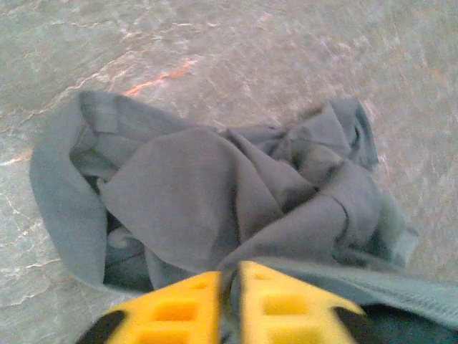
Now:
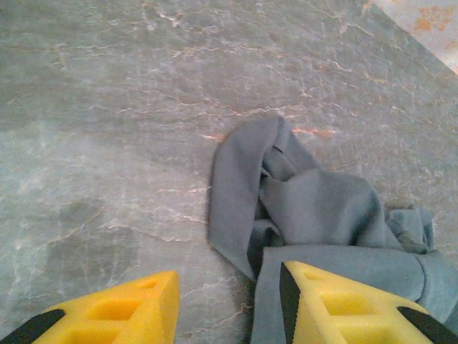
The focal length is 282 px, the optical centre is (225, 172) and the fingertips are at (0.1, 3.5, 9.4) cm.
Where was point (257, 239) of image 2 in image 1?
[123, 250]
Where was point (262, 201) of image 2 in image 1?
[106, 208]
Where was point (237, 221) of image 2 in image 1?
[84, 247]
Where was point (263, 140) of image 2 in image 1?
[63, 139]
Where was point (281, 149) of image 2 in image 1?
[109, 130]
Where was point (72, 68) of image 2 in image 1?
out of view
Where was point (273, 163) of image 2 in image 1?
[110, 151]
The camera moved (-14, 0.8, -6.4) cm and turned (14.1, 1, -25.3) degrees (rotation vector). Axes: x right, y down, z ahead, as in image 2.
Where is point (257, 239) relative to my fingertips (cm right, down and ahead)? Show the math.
Match in image 1: (123, 250)
Lens distortion: small
Without the rotation = (123, 250) rotated by (-14.1, -1, 25.3) degrees = (67, 270)
Disparity in x = 67 - 257 = -190 px
Pixels from centre = 67 - 225 = -158 px
Depth = (focal length · move right - pixels from centre · move ahead) / disparity = (282 · (-14) - (-158) · (-6.4)) / (-190) = (-3948 - 1011.2) / (-190) = -4959.2 / (-190) = 26.1 cm
Right of the camera = (x - centre x) · depth / focal length = (257 - 225) · 26.1 / 282 = 3.0 cm
Down from the camera = (y - centre y) · depth / focal length = (239 - 172) · 26.1 / 282 = 6.2 cm
From the fingertips = (right, down, depth) - fingertips = (3.0, 6.2, 26.1) - (0.1, 3.5, 9.4) = (2.9, 2.7, 16.7) cm
Between the fingers? no
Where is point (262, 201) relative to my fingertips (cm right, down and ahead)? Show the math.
Match in image 1: (106, 208)
Lens distortion: small
Without the rotation = (106, 208) rotated by (-14.1, -1, 25.3) degrees = (76, 221)
Disparity in x = 76 - 262 = -186 px
Pixels from centre = 76 - 225 = -149 px
Depth = (focal length · move right - pixels from centre · move ahead) / disparity = (282 · (-14) - (-149) · (-6.4)) / (-186) = (-3948 - 953.6) / (-186) = -4901.6 / (-186) = 26.4 cm
Right of the camera = (x - centre x) · depth / focal length = (262 - 225) · 26.4 / 282 = 3.5 cm
Down from the camera = (y - centre y) · depth / focal length = (201 - 172) · 26.4 / 282 = 2.7 cm
From the fingertips = (right, down, depth) - fingertips = (3.5, 2.7, 26.4) - (0.1, 3.5, 9.4) = (3.4, -0.8, 17.0) cm
Between the fingers? no
